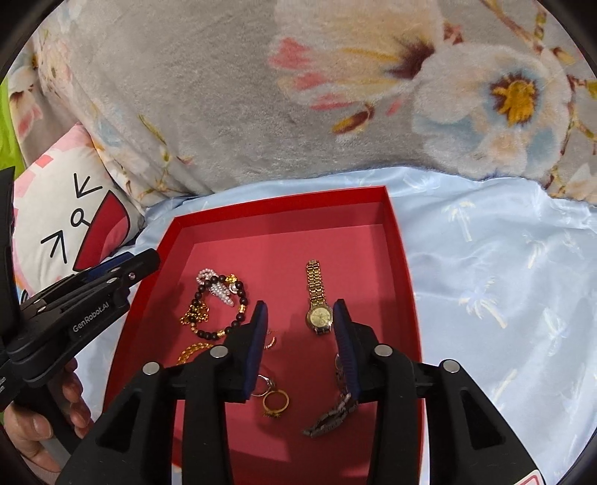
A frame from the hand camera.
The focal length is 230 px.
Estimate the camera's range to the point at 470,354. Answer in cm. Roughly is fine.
13 cm
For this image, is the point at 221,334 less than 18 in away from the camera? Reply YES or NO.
YES
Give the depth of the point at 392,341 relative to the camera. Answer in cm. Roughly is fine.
16 cm
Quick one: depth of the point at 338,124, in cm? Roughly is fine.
23 cm
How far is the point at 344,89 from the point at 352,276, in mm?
189 mm
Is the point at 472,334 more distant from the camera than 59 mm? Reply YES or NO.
YES
